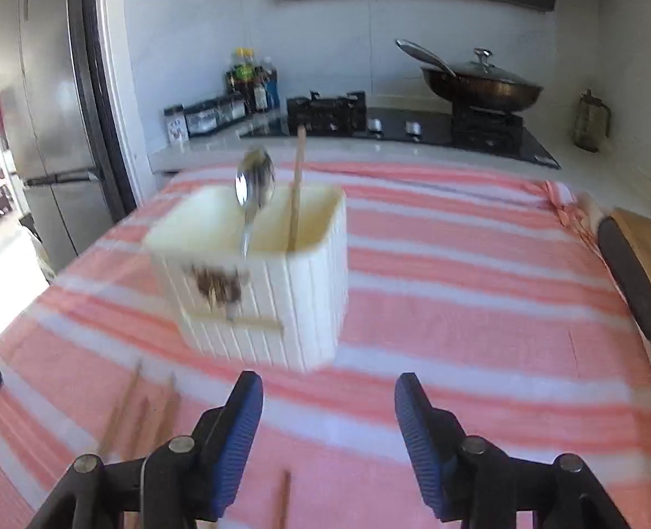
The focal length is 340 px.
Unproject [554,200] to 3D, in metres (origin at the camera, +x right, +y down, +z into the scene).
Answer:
(0.404, -0.120, 0.496)

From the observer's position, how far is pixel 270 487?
0.674ft

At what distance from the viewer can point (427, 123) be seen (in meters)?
0.82

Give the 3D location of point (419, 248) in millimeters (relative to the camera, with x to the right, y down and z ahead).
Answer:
(123, -21, 435)

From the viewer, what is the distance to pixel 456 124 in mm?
744

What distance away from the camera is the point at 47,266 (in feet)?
4.83

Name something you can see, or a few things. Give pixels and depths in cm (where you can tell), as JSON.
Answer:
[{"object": "metal spoon", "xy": [254, 188], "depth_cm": 30.4}, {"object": "fridge", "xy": [45, 127]}, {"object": "lidded wok", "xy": [477, 83], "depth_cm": 61.2}, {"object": "cream ribbed utensil holder", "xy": [261, 288], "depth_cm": 24.0}]

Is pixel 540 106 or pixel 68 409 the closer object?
pixel 68 409

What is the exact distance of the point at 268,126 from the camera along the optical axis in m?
0.88

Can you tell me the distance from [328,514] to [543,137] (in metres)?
1.06

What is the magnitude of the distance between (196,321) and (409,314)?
0.21 m

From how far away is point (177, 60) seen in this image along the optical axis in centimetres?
80.5

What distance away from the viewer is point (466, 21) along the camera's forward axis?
81.5cm

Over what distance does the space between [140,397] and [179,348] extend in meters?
0.07

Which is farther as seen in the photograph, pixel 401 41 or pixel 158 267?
pixel 401 41

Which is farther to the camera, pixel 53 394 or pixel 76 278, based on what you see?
pixel 76 278

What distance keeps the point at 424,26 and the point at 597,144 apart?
65.5cm

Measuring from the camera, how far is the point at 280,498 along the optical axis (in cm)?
19.8
